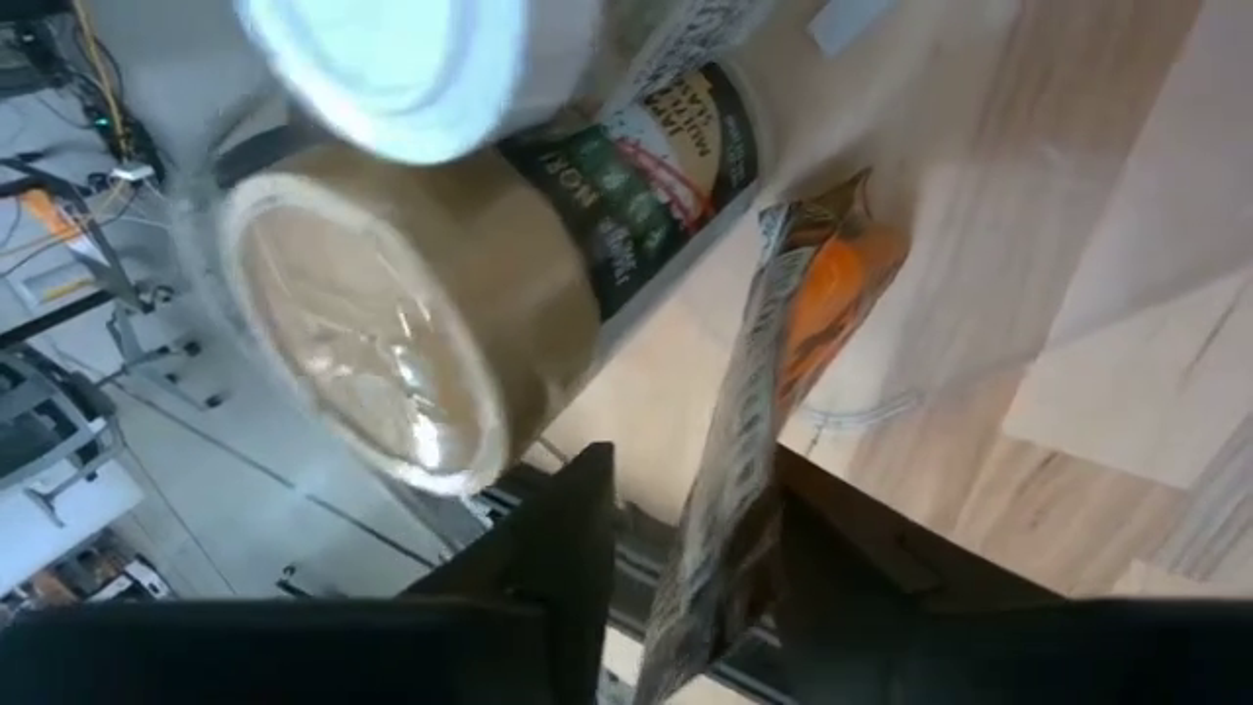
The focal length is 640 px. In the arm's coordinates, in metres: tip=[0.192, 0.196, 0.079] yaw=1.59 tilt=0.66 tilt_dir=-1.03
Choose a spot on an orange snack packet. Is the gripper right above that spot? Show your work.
Orange snack packet: pixel (754, 420)
Where the gripper would land: (860, 255)
Gap right in the image ≈ 0.016 m, ignoring height (the point only appears left of the landing spot because of the viewpoint)
Gap up in the image ≈ 0.031 m, ignoring height (the point only appears below the landing spot because of the viewpoint)
Image right, in the arm's axes = (cos(yaw), sin(yaw)) = (cos(1.59), sin(1.59)) = (-0.019, 1.000)
Image up, in the arm's axes = (-sin(yaw), cos(yaw)) = (-1.000, -0.019)
Move = gap right * image right + gap up * image up = 0.016 * (-0.019, 1.000) + 0.031 * (-1.000, -0.019) = (-0.031, 0.015) m
New position = tip + move = (0.192, 0.196) + (-0.031, 0.015) = (0.161, 0.211) m
Length of the move = sqrt((-0.031)^2 + 0.015^2) = 0.034 m
Lined up (within 0.02 m)? 0.034 >= 0.02, so no
